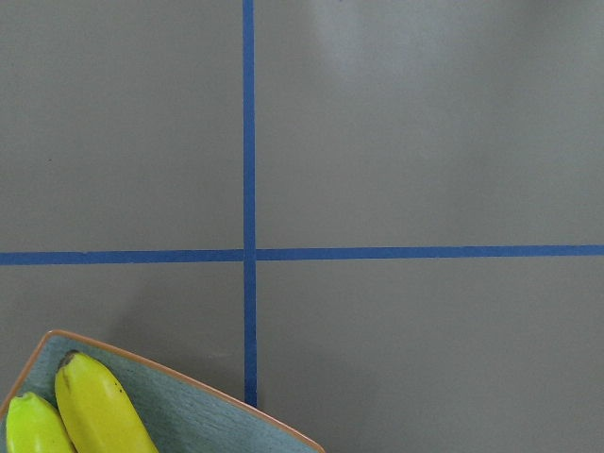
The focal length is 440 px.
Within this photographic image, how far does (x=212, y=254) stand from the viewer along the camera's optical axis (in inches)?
14.69

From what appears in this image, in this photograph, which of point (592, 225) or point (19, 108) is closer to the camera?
point (19, 108)

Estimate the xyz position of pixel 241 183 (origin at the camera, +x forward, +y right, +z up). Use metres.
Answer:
(0.386, -0.054, 0.039)

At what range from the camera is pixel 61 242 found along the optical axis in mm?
359

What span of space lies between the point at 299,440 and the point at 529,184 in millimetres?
316

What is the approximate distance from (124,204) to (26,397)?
16.1 cm

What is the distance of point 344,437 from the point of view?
364mm

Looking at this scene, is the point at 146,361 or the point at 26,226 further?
the point at 26,226

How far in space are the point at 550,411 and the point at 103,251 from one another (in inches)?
16.30

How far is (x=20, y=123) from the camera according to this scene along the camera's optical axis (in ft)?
1.21

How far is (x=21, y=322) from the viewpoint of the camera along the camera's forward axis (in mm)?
345

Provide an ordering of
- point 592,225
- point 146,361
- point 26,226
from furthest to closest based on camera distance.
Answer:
point 592,225, point 26,226, point 146,361

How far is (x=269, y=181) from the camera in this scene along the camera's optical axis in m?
0.39

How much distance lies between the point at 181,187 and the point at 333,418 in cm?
23.4

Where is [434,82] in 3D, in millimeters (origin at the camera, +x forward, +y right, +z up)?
(427, 129, 142)

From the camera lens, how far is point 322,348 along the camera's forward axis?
37.3 centimetres

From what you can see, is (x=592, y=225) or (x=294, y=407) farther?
(x=592, y=225)

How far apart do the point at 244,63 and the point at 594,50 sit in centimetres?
36.7

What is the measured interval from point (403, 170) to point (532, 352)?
0.20 meters

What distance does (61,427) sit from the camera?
276 millimetres

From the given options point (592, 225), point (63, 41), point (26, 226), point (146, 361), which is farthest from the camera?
point (592, 225)

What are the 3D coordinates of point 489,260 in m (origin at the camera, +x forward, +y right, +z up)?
(0.406, 0.173, -0.030)

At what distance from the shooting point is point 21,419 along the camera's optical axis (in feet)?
0.87
